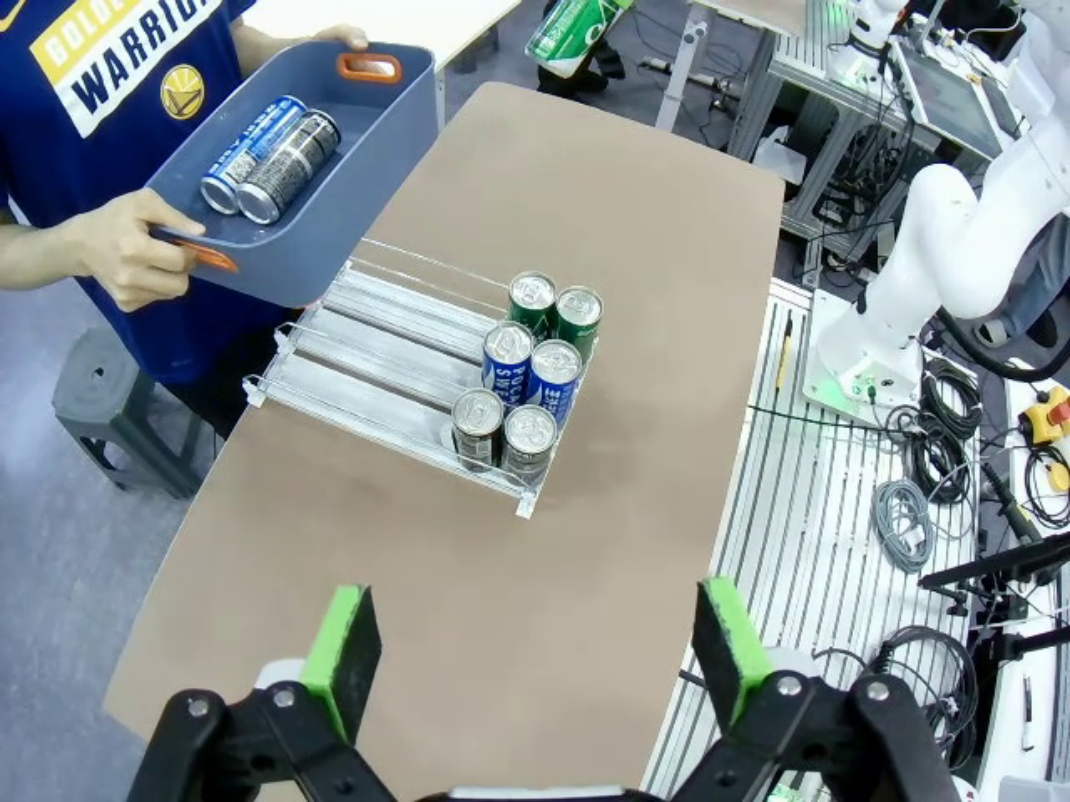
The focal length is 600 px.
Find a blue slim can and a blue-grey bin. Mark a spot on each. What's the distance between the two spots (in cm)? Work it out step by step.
Blue slim can: pixel (555, 360), depth ≈ 60.4 cm
Blue-grey bin: pixel (285, 263), depth ≈ 44.8 cm
Difference across the image ≈ 23.2 cm
Depth difference = 60.4 - 44.8 = 15.6 cm
Distance = √(difference across the image² + depth difference²) = √(23.2² + 15.6²) = 28.0 cm
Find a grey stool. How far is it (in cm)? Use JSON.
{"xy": [102, 393], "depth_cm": 116.5}
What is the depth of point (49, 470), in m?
1.450
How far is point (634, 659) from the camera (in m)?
0.617
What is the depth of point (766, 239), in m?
0.915
